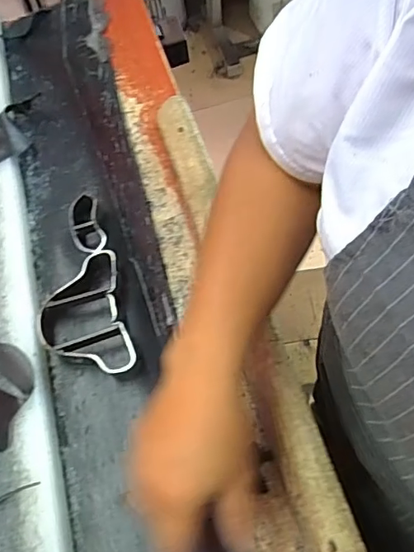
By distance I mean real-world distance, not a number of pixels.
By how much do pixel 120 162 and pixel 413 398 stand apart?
0.448 meters

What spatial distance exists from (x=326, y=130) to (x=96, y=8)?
1.854 feet

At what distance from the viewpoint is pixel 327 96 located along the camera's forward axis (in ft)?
1.027

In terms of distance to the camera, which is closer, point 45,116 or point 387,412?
point 387,412

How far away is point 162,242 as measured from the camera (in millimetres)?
573

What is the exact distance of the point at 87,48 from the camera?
2.318 feet

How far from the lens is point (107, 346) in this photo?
0.547 m

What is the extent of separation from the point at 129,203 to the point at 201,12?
6.034ft

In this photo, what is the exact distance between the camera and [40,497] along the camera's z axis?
44.9cm

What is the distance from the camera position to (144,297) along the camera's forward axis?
21.49 inches

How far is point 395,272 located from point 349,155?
6.9 centimetres

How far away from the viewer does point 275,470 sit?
455 millimetres

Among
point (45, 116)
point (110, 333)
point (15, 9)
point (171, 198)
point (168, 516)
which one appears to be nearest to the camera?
point (168, 516)

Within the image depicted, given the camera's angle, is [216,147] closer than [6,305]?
No

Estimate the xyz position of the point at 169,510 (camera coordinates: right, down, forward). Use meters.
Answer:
(-0.024, 0.148, 0.334)

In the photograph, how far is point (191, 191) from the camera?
55.2 centimetres

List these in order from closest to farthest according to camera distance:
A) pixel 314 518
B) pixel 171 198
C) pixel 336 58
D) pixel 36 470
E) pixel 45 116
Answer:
pixel 336 58, pixel 314 518, pixel 36 470, pixel 171 198, pixel 45 116

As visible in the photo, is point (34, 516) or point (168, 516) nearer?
point (168, 516)

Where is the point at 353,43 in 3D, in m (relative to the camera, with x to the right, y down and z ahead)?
(0.079, -0.126, 0.280)

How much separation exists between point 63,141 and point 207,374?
438mm

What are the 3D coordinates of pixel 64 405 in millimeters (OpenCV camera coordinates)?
(-141, 128, 519)

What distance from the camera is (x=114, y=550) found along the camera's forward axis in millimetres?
457
